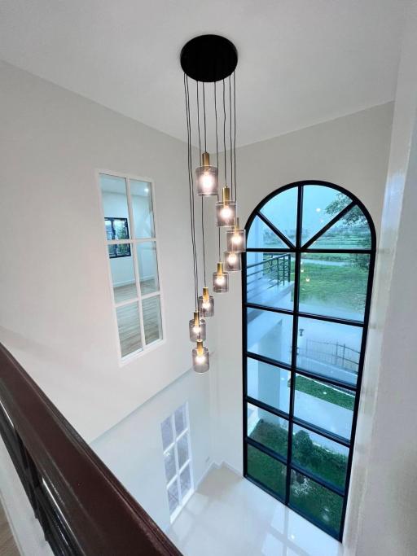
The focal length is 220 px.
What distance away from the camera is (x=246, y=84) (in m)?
1.83

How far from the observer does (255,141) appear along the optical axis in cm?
290

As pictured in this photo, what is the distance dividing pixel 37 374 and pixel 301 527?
4274mm

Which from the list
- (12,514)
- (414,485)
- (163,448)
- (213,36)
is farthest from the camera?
(163,448)

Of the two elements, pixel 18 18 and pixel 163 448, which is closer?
pixel 18 18

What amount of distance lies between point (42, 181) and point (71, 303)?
1.00 metres

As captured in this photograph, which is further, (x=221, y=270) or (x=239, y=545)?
(x=239, y=545)

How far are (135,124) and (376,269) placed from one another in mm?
2851

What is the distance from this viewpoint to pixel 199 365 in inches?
78.5

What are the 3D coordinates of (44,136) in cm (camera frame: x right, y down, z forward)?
(-128, -110, 173)

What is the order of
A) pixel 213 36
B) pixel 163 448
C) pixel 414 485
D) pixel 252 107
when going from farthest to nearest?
pixel 163 448
pixel 252 107
pixel 213 36
pixel 414 485

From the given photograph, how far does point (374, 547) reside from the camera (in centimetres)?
49

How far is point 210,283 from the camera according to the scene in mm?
3607

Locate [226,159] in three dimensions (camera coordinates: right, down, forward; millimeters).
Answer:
(266, -1712, 3234)

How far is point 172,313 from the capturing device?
303cm

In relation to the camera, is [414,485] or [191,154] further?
[191,154]

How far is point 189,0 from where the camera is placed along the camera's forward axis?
117cm

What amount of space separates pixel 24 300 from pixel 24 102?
1.46m

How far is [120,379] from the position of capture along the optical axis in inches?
96.0

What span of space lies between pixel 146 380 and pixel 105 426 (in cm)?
58

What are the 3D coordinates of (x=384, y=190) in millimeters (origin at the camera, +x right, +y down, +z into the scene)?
(1753, -871, 2229)

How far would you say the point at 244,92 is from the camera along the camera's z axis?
6.34 feet

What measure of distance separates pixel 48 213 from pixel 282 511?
5107 millimetres
